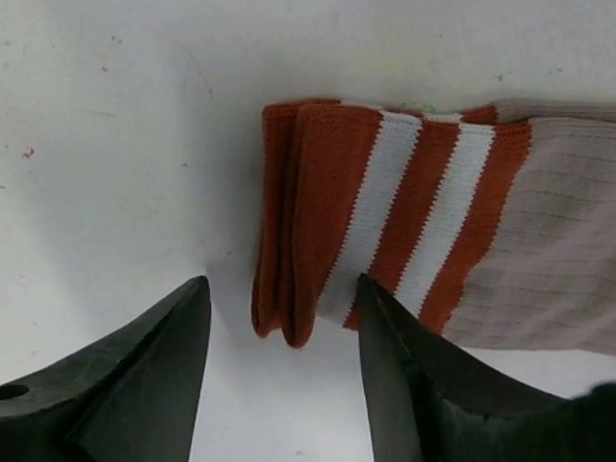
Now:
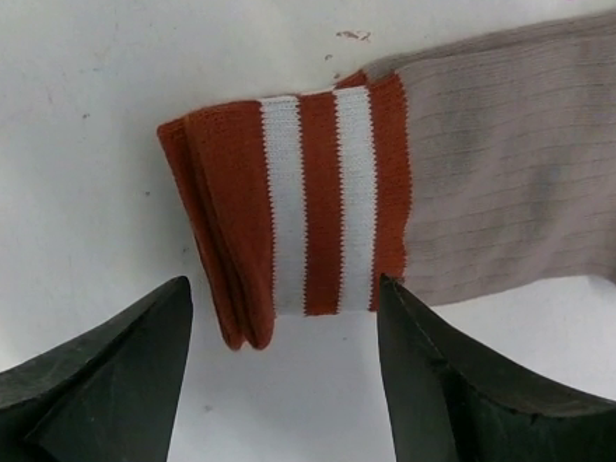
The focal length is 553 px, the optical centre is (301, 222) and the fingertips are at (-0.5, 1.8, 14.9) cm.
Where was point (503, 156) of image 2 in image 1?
[595, 230]
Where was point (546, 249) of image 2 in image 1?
[595, 325]
